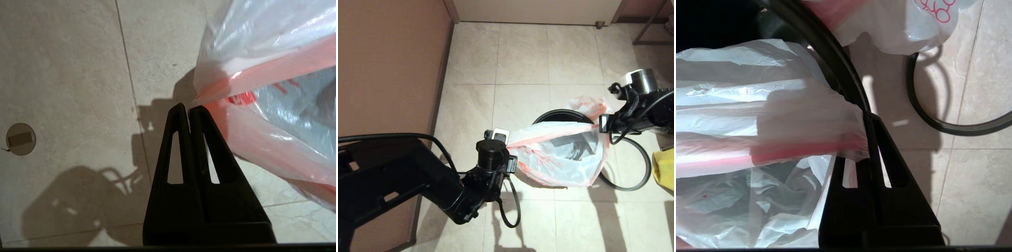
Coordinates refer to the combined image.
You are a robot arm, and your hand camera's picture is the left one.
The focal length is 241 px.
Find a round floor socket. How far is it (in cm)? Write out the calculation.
Pixel: (20, 138)
Opposite edges: (21, 122), (21, 155)
Apparent span = 155 - 122 = 33 px
Real span ~ 6.0 cm
Distance = focal length * real span / apparent span = 241 * 6.0 / 33 = 43.8 cm
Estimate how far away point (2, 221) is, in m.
0.45
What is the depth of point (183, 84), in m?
0.40
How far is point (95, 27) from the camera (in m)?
0.41
